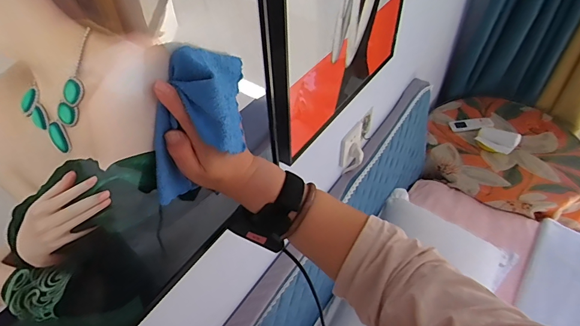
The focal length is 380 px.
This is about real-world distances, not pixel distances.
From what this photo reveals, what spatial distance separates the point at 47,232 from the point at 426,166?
130.0cm

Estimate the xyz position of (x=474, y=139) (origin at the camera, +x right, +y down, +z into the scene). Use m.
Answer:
(0.694, -0.089, 1.430)

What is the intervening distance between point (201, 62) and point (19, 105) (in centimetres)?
13.6

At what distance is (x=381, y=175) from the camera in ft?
3.49

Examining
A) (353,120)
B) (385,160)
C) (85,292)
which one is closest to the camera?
(85,292)

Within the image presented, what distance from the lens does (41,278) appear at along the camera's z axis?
0.31 meters

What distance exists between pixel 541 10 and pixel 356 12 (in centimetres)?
110.3

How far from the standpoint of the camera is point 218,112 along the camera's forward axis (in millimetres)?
334

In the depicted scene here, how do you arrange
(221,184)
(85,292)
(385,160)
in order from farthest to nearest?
(385,160), (85,292), (221,184)

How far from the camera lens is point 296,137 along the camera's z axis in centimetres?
159.6

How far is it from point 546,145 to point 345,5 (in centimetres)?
117.0

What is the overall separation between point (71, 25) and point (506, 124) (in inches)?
60.23

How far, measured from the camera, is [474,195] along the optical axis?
128.9cm

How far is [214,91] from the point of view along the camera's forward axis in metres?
0.32

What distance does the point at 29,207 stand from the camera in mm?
275

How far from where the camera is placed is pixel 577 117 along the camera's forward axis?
1744 millimetres

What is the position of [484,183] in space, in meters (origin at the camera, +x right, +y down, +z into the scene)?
(0.664, 0.071, 1.297)

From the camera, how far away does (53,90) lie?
0.838ft

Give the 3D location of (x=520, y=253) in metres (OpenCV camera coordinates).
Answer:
(0.778, 0.305, 1.283)

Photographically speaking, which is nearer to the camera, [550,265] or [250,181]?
[250,181]

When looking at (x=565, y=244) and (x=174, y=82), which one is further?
(x=565, y=244)

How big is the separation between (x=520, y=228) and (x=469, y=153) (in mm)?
314

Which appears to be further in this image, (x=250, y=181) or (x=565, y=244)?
(x=565, y=244)
